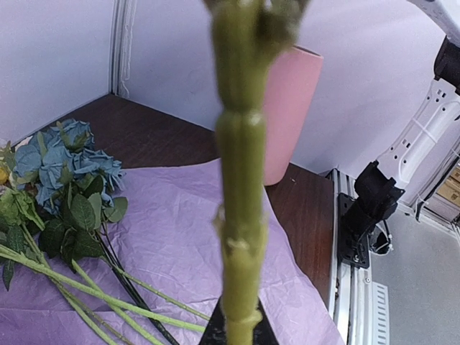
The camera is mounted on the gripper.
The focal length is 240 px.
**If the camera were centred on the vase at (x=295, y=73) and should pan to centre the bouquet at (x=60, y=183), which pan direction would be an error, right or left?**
right

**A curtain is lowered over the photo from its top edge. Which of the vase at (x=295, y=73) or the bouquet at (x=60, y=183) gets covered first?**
the vase

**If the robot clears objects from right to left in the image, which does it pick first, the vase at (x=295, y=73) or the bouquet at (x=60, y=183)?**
the vase

